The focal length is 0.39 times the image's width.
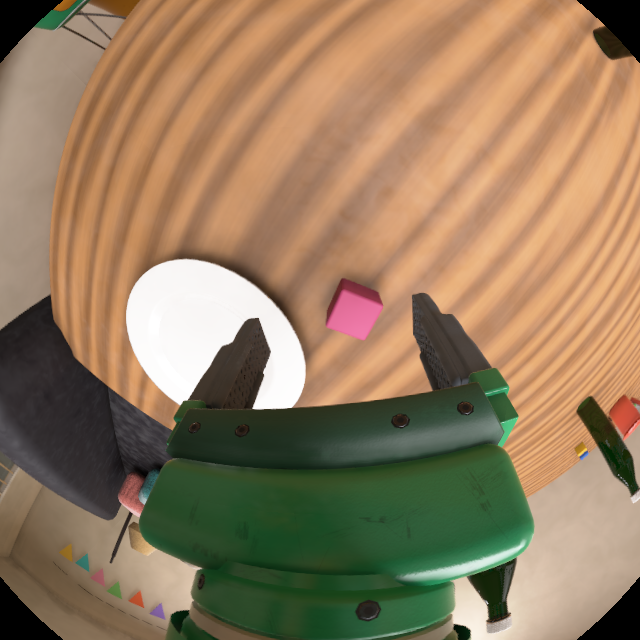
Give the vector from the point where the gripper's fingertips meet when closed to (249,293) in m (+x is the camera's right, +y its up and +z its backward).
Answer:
(-0.080, 0.029, -0.083)

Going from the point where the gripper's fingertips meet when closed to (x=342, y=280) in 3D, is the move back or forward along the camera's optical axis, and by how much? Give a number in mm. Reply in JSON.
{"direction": "forward", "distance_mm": 79}

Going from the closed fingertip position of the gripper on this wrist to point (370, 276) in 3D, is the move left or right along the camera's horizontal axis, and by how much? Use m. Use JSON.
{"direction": "right", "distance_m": 0.039}

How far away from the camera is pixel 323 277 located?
0.242m

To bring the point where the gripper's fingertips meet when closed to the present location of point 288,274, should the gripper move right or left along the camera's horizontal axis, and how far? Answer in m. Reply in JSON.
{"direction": "left", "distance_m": 0.042}

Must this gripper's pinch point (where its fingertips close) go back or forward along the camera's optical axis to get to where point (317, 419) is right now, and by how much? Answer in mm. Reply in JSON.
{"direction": "back", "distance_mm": 91}

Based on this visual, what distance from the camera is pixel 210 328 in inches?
10.86

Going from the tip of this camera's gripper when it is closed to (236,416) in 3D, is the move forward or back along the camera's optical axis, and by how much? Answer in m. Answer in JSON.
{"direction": "back", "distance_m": 0.085}

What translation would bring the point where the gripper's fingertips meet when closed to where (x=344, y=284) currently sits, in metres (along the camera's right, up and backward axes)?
(0.012, 0.036, -0.069)

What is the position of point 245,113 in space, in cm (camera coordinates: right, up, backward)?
(-6.9, 19.0, -16.4)

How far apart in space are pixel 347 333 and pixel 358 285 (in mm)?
47

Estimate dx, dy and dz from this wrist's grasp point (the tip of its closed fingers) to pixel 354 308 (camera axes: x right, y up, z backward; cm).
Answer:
(2.0, 1.4, -6.5)

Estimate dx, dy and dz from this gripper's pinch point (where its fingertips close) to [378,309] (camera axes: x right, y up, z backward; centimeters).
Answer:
(4.2, 1.3, -6.4)

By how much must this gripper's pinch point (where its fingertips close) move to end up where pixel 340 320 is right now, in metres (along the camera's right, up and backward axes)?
(0.008, 0.003, -0.072)

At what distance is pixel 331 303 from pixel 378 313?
48 mm

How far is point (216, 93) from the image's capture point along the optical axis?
15.1cm

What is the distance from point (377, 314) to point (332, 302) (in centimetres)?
4.5

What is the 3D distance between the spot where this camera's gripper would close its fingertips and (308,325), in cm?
11.9

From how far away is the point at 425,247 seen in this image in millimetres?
218

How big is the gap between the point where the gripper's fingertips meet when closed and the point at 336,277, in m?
0.099
